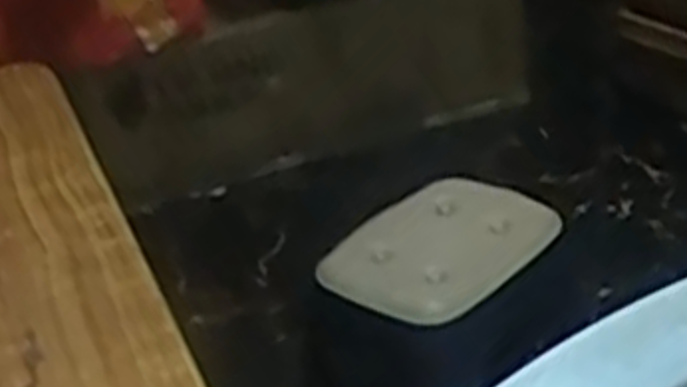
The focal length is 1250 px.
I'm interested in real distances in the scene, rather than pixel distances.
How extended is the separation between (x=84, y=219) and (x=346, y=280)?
3.162ft

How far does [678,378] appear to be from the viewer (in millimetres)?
500

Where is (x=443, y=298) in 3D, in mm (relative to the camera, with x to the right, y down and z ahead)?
(116, 121, 1427)

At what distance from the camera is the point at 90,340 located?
422 millimetres

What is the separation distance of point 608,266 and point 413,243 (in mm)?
367

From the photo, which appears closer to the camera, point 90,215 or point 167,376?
point 167,376

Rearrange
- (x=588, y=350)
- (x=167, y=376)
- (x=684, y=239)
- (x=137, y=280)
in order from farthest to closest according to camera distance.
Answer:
(x=684, y=239), (x=588, y=350), (x=137, y=280), (x=167, y=376)

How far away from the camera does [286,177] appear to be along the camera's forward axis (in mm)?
2105

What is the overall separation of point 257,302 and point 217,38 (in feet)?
1.56

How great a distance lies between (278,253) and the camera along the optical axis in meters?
1.90

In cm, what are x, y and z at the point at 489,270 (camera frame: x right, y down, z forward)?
(17.3, 9.2, 146.7)

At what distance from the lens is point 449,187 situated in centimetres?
165.1

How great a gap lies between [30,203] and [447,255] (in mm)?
1002

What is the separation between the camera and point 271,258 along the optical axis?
1879 mm

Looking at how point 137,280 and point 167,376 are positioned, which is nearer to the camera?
point 167,376

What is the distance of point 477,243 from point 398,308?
0.15 m

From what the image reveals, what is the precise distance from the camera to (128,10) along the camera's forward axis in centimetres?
201.9

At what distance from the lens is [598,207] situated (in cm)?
188.0

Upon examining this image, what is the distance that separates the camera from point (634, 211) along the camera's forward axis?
6.114 feet

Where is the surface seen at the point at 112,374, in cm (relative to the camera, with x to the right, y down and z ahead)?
(-7.5, 5.9, 40.8)

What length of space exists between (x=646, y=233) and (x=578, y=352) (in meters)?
1.35

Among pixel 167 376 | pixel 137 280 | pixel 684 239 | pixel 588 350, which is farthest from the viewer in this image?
pixel 684 239
